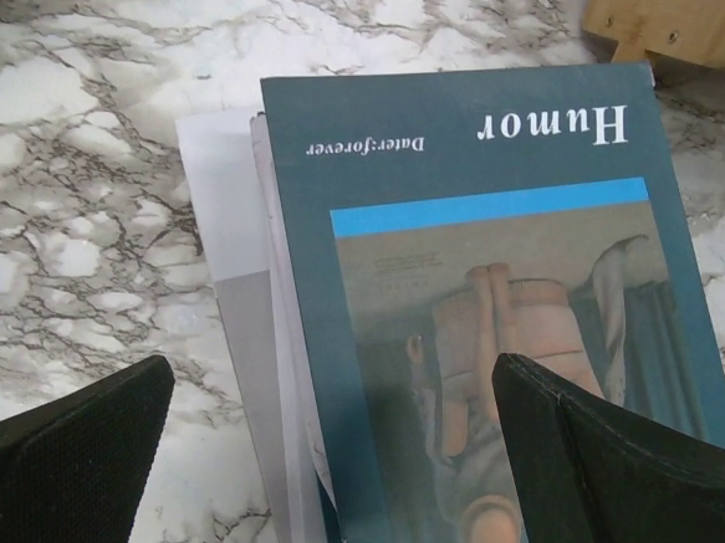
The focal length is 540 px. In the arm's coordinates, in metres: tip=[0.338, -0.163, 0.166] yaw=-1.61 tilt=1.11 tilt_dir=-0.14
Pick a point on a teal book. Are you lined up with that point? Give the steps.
Teal book: pixel (486, 232)
Where the gripper would land, going straight down: (312, 376)
Gap right in the picture ~ 0.066 m
Gap up in the picture ~ 0.057 m
Picture right, in the arm's axes = (cos(yaw), sin(yaw)) = (cos(-1.61), sin(-1.61)) = (-0.039, -0.999)
Picture up, in the arm's axes = (-sin(yaw), cos(yaw)) = (0.999, -0.039)
Move = gap right * picture right + gap up * picture up = 0.066 * (-0.039, -0.999) + 0.057 * (0.999, -0.039) = (0.054, -0.068) m
Goal = tip + move = (0.338, -0.163) + (0.054, -0.068) = (0.392, -0.231) m
Distance to move = sqrt(0.054**2 + (-0.068)**2) = 0.087 m
Lined up (within 0.02 m)? 0.087 >= 0.02, so no
